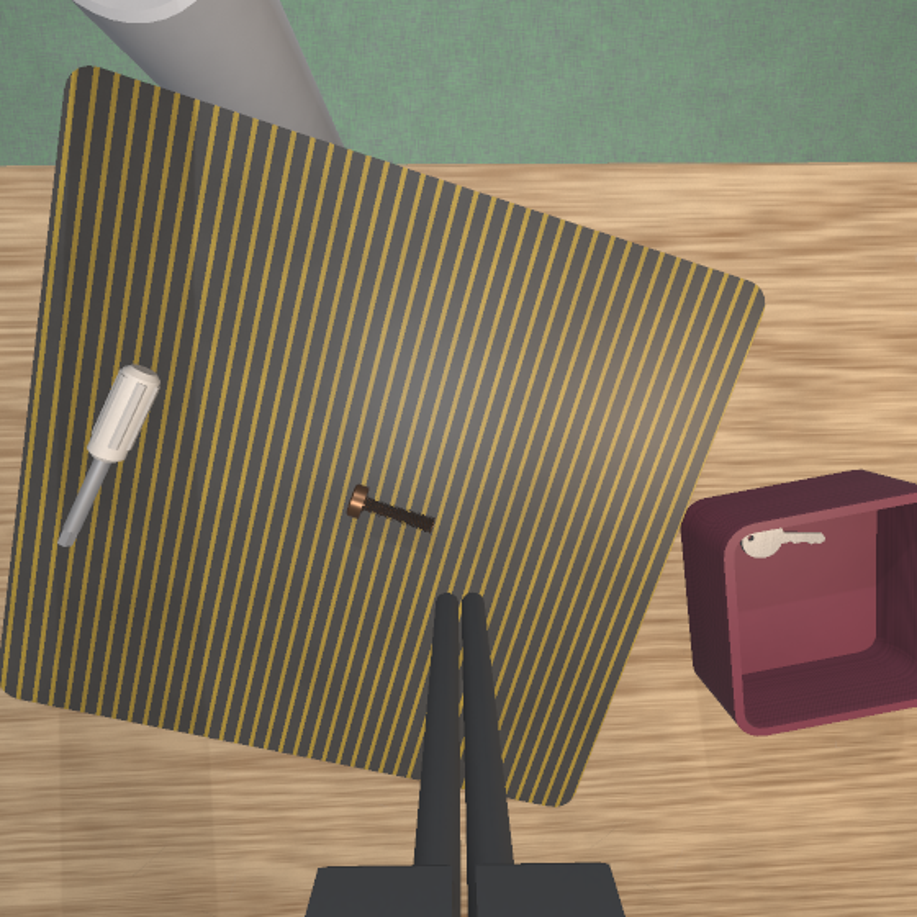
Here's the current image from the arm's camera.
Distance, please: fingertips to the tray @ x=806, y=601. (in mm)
284

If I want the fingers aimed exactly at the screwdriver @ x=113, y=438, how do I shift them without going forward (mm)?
left 180, up 31

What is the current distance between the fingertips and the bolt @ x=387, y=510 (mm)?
139

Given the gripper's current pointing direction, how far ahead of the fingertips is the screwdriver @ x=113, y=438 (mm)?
121

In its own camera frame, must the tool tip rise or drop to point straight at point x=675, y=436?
up

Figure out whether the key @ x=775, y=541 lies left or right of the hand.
right

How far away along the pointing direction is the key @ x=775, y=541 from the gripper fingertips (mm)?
152

